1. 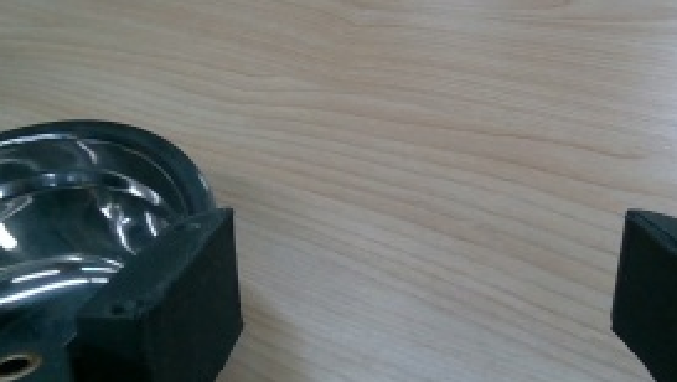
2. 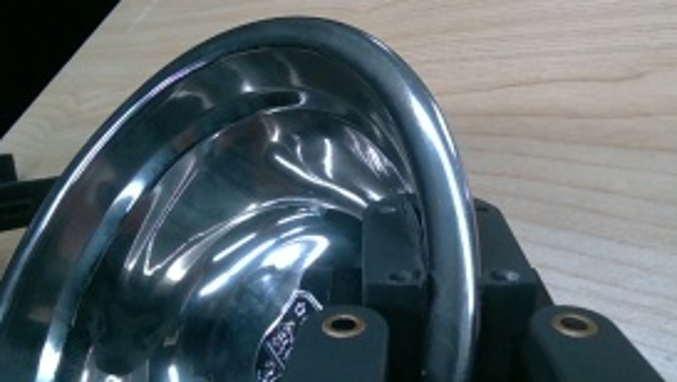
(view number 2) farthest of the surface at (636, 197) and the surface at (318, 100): the surface at (318, 100)
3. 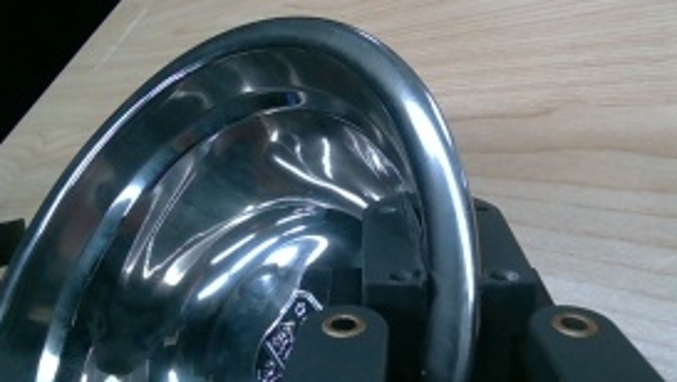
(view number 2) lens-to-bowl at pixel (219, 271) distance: 182 millimeters
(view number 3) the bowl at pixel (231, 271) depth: 182 millimeters
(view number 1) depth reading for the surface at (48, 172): 187 millimeters
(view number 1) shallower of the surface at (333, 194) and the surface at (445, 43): the surface at (333, 194)
